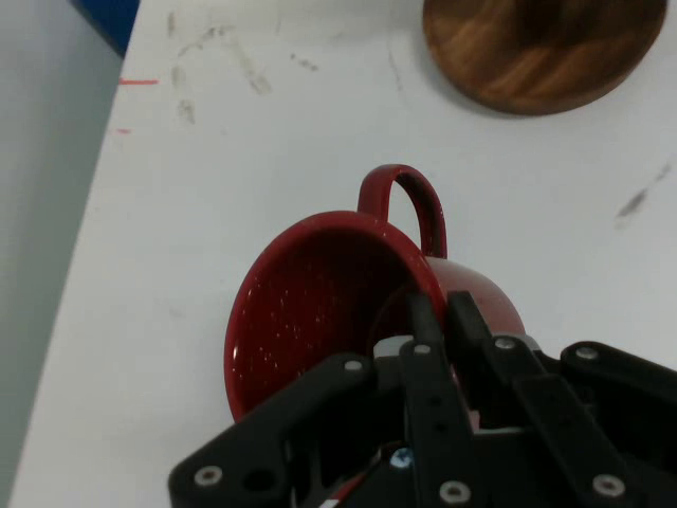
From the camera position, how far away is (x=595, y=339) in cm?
34.6

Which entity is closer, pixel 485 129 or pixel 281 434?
pixel 281 434

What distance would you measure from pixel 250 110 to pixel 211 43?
7.1 centimetres

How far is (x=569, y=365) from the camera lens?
14.7 cm

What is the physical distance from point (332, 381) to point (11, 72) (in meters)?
0.573

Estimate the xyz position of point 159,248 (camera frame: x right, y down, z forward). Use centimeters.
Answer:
(-12.0, -0.3, 43.0)

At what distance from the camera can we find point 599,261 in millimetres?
360

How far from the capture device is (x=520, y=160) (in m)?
0.388

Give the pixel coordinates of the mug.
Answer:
[349,306]

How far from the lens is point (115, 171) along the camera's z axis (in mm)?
460

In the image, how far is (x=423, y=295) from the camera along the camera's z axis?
0.192 meters

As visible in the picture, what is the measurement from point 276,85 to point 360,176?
0.098 m

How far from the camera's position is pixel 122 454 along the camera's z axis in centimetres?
38.7

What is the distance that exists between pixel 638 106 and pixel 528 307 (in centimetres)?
14.2

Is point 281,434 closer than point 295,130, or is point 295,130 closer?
point 281,434

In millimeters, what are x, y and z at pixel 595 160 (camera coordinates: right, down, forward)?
(151, -55, 380)

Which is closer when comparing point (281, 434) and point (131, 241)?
point (281, 434)

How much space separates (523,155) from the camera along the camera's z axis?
0.389m
